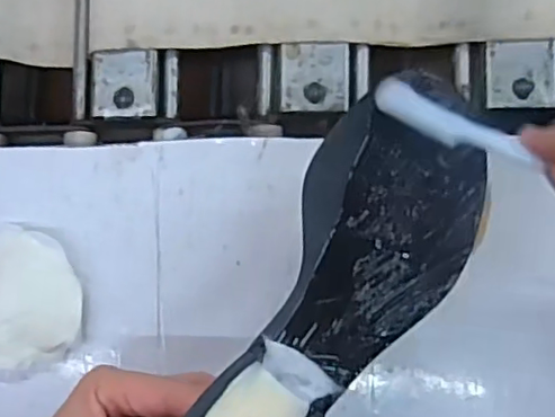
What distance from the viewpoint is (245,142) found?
16.93 inches

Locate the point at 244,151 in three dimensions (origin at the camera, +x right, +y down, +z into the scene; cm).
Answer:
(-2.3, -3.6, 42.8)

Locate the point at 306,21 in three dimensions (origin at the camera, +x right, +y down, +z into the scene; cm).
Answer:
(1.6, -12.6, 47.0)

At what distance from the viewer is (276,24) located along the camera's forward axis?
0.470 metres

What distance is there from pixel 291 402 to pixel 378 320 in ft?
0.193

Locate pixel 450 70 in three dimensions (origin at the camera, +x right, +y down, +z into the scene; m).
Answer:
(0.113, -0.094, 0.494)

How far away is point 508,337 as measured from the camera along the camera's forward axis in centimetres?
42.4

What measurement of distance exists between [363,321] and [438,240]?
54 mm

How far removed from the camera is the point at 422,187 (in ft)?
1.138

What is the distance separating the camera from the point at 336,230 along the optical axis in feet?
1.105

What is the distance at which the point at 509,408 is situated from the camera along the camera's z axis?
422 millimetres

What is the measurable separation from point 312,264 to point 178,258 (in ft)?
0.374

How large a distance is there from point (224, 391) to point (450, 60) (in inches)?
11.82

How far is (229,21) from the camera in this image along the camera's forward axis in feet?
1.541

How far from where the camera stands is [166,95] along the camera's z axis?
471mm

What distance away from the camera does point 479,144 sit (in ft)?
1.093

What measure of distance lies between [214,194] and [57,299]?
0.118m

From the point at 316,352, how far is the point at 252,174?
0.142m
